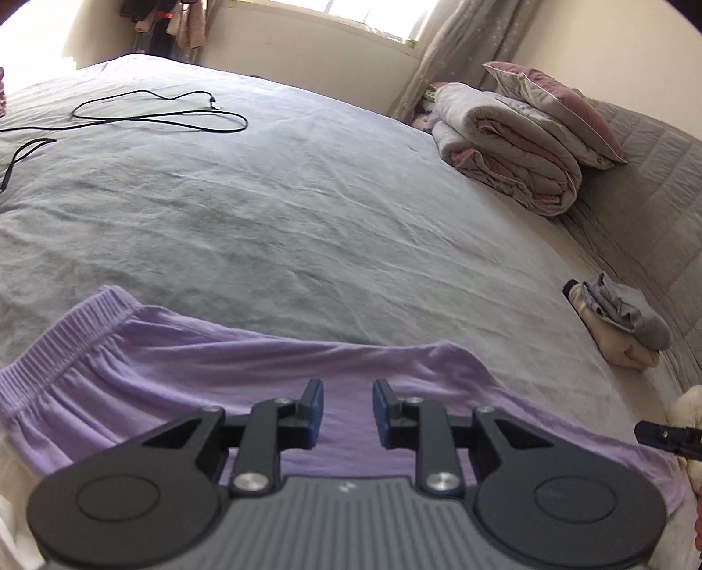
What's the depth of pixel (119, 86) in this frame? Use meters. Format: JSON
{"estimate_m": 0.578}
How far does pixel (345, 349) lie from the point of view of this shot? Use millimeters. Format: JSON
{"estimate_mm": 217}
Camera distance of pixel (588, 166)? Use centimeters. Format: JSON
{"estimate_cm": 92.2}
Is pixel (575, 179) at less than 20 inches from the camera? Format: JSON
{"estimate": false}
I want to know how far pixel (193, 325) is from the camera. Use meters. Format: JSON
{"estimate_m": 0.185}
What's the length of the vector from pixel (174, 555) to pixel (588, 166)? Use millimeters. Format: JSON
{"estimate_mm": 1435}
